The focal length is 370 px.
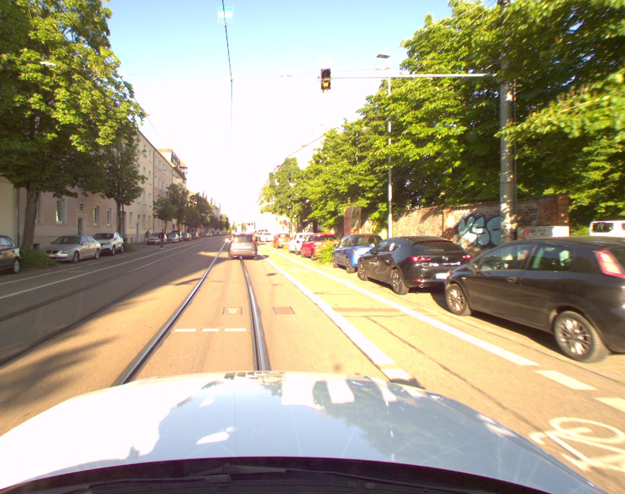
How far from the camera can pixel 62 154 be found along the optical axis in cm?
1574

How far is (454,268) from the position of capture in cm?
800

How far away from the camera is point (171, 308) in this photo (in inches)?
279

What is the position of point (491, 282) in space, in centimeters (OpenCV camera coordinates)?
(282, 55, 668)

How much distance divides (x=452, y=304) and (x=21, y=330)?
25.1ft

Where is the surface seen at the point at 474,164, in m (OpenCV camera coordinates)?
(5.98, -3.13, 15.36)

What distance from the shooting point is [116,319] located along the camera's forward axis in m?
6.07

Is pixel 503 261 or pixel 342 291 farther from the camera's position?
pixel 342 291

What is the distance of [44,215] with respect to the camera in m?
20.9

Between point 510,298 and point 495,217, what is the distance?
7.09 meters

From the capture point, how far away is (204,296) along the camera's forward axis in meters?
8.52

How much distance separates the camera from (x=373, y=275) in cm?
1164

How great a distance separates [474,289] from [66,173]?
1586cm

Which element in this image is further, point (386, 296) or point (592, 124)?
point (386, 296)

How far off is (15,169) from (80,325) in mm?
12285

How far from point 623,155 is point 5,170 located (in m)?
19.8

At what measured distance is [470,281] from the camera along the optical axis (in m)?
7.15

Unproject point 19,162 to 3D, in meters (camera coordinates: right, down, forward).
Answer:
(-11.02, -3.14, 12.28)

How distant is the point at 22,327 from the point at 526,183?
14.5 m

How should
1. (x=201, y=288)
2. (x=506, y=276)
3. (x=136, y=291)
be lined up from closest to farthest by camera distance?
(x=506, y=276) < (x=136, y=291) < (x=201, y=288)

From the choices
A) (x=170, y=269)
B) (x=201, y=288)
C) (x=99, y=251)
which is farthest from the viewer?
(x=99, y=251)

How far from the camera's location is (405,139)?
14336 mm

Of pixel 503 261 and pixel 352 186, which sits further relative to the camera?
pixel 352 186
